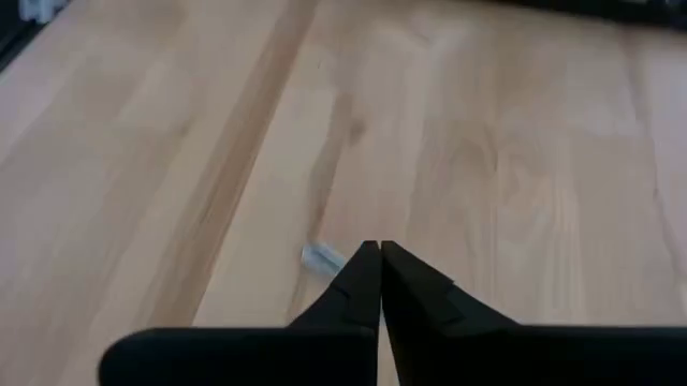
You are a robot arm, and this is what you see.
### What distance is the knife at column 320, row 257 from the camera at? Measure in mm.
180

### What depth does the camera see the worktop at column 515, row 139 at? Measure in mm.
224

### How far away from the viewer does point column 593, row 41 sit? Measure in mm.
272

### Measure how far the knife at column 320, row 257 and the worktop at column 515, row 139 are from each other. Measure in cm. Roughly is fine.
15

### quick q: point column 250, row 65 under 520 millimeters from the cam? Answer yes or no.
yes

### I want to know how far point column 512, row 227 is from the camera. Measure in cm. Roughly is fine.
19

